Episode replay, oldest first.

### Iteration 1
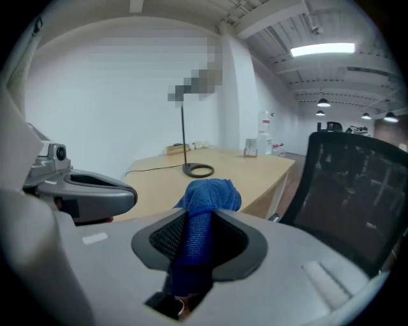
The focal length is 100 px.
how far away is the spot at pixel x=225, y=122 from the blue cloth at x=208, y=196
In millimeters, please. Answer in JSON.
{"result_mm": 1460}

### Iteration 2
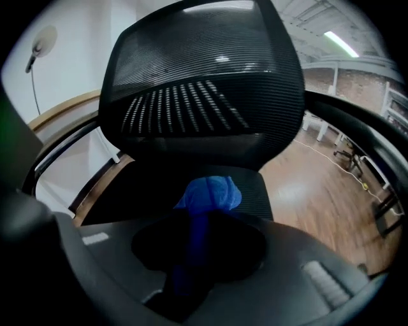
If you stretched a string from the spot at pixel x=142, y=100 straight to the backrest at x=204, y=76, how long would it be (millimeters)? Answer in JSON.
{"result_mm": 151}
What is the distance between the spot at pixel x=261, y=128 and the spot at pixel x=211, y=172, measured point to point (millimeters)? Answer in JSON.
{"result_mm": 166}
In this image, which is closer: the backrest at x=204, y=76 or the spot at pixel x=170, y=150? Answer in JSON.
{"result": "backrest at x=204, y=76"}

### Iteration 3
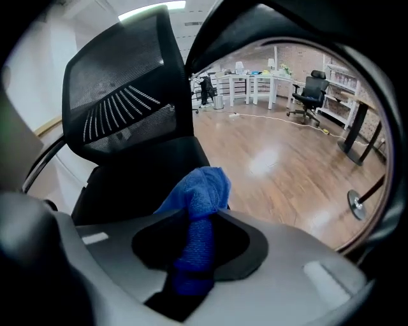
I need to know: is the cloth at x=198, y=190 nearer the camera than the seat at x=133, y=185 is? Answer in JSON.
{"result": true}
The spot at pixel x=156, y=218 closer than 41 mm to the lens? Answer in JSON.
{"result": false}
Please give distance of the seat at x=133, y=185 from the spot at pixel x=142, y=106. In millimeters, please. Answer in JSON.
{"result_mm": 217}
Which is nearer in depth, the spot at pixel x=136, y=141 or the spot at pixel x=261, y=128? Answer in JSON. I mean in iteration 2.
{"result": "spot at pixel x=261, y=128"}
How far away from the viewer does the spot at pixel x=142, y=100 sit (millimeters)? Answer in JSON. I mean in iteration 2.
{"result_mm": 183}
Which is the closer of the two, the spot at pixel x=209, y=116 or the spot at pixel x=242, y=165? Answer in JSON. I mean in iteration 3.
{"result": "spot at pixel x=242, y=165"}
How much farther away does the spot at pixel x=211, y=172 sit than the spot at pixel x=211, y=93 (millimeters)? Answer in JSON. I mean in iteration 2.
{"result_mm": 115}
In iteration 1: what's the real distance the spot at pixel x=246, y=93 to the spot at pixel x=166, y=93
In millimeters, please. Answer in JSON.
{"result_mm": 1093}
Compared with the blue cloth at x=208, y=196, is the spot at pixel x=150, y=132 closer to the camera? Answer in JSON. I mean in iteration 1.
{"result": false}
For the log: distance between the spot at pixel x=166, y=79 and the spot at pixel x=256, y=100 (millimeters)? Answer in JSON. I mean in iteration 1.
{"result_mm": 1393}
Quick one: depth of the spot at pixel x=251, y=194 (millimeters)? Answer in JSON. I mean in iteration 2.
{"result_mm": 203}
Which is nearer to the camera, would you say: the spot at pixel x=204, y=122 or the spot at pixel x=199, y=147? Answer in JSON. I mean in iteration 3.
{"result": "spot at pixel x=199, y=147"}
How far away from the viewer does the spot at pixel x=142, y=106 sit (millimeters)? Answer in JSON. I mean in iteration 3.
{"result_mm": 218}
